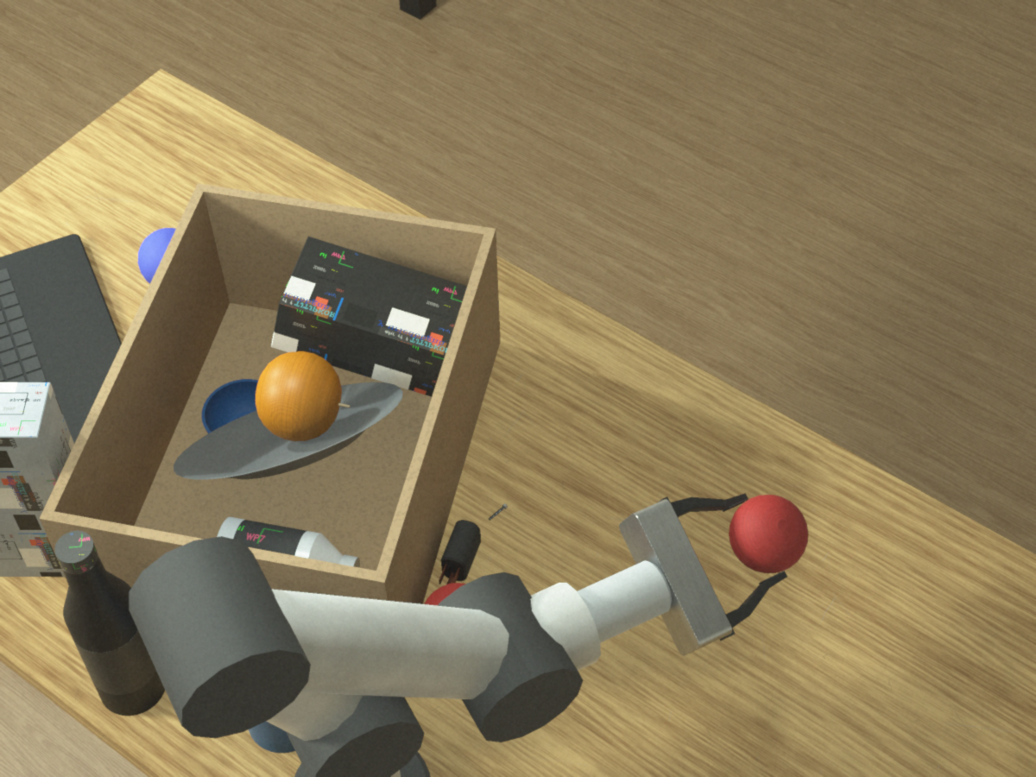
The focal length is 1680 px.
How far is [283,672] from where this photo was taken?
1.095 metres

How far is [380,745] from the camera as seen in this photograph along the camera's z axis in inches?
48.75

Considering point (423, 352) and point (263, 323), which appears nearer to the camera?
point (423, 352)

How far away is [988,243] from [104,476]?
1.987m

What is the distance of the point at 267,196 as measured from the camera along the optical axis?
5.346 feet

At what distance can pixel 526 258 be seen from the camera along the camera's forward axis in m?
3.029

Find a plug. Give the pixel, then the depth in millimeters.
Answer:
(460,552), 1532 millimeters

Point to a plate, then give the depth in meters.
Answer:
(276,454), 1.533 meters

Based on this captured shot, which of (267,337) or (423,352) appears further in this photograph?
(267,337)

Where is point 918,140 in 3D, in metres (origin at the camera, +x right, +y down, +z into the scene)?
(0.763, -0.473, 3.196)

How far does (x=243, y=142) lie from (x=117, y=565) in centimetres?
64.7

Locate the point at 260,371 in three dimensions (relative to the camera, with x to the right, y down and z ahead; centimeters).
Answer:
(-26.3, -1.7, 171.0)

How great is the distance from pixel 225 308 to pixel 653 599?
2.074ft

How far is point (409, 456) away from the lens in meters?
1.642

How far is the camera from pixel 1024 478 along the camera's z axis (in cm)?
271.6

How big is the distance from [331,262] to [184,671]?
0.610 meters

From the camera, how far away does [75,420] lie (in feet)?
5.461

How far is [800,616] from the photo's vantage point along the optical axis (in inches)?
60.15

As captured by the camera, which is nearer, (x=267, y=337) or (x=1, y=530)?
(x=1, y=530)
